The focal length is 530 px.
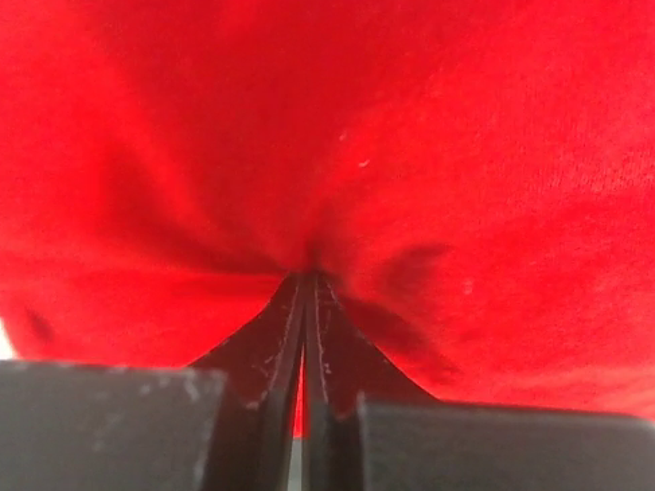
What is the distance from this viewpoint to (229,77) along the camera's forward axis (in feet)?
0.356

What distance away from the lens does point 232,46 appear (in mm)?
104

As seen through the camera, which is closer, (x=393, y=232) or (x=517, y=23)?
(x=517, y=23)

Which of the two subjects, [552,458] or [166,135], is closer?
[552,458]

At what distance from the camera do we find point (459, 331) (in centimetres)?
15.3

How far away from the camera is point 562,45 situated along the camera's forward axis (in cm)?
10.6

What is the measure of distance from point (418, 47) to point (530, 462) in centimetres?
9.3

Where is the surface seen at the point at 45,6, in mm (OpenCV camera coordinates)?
(-56, -47, 98)

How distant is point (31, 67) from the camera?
10.6cm

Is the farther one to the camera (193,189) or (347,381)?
(193,189)

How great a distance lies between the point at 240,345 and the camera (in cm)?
9.3

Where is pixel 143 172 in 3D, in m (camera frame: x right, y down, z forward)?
(-0.044, -0.017, 0.122)

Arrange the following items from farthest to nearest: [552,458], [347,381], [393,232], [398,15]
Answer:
1. [393,232]
2. [398,15]
3. [347,381]
4. [552,458]

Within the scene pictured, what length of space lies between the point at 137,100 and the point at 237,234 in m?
0.041

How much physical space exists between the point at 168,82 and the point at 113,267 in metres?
0.059

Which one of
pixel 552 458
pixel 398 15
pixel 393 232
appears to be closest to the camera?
pixel 552 458

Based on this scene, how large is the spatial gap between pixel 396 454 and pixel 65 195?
0.385ft

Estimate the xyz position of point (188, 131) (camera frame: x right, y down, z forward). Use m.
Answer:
(-0.031, -0.026, 0.116)

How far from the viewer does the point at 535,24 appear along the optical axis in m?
0.103

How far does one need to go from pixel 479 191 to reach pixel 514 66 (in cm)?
3.0

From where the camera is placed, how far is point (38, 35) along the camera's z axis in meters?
0.102

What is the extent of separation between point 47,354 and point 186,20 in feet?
0.387

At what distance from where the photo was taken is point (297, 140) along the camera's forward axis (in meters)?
0.118
